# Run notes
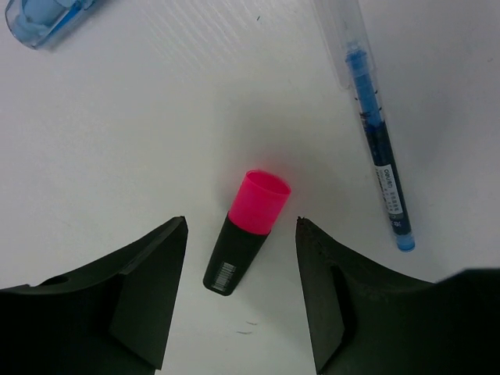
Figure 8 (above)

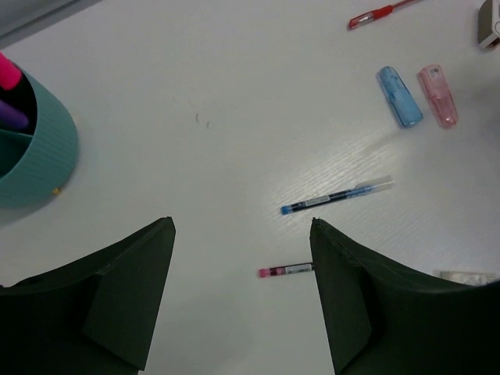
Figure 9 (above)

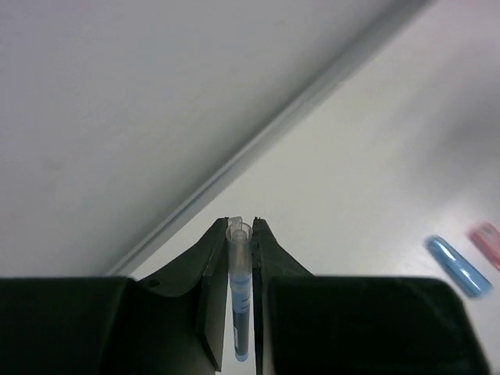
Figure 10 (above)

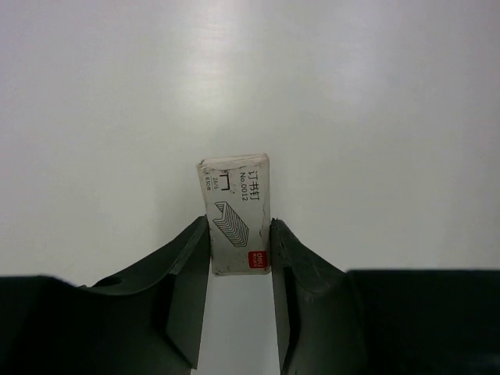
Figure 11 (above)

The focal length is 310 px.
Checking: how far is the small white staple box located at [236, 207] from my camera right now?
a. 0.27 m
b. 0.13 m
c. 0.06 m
b
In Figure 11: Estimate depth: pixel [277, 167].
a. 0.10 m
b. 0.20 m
b
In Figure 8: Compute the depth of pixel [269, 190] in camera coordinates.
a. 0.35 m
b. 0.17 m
b
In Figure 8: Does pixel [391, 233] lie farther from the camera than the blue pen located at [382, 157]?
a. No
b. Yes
b
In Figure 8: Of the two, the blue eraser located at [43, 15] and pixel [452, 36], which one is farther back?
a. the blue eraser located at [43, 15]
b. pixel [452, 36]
a
